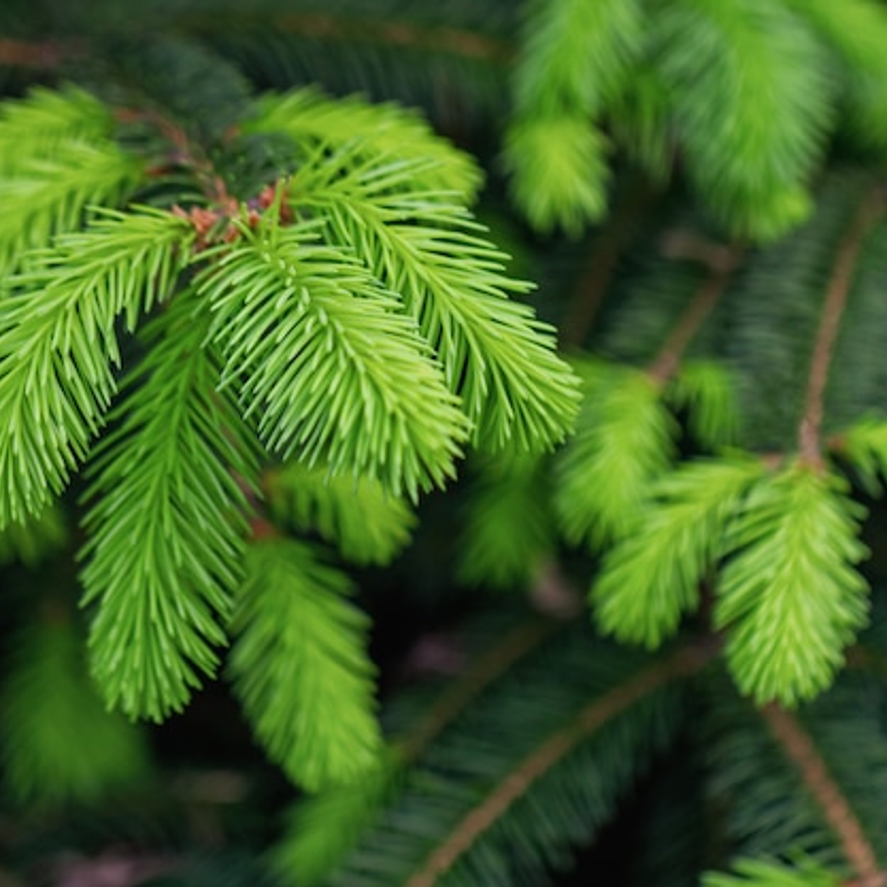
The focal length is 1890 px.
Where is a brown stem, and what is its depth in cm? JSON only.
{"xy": [832, 322], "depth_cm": 38.3}
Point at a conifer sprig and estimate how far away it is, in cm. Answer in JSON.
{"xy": [166, 520], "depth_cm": 30.0}
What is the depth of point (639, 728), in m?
0.40
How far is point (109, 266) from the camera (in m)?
0.30
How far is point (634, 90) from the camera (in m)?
0.39
